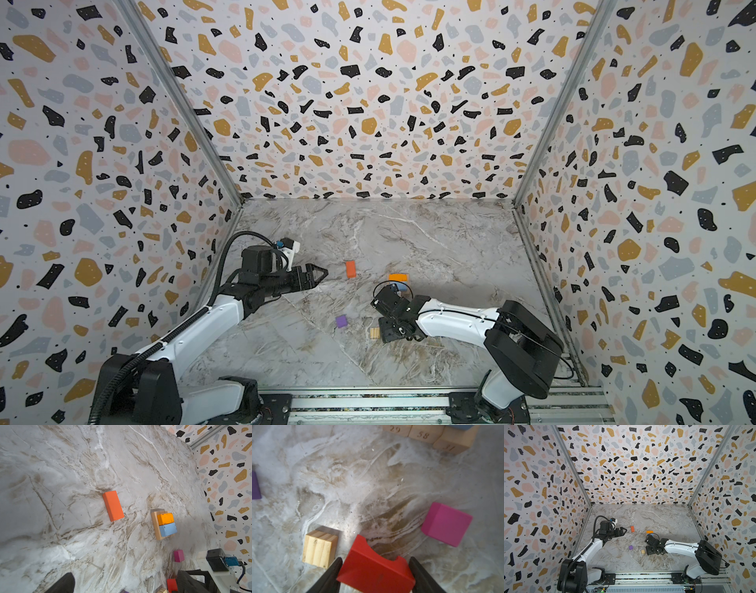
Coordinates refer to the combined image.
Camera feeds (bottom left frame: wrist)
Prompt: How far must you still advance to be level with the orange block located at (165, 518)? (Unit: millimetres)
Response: 218 millimetres

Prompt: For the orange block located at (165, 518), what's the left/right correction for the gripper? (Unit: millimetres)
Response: right 113 millimetres

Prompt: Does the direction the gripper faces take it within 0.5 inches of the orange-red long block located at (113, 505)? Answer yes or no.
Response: no

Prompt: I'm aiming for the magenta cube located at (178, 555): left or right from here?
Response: right

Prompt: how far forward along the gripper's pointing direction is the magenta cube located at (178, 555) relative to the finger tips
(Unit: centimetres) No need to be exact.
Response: 19 centimetres

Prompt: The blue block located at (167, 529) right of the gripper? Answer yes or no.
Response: yes

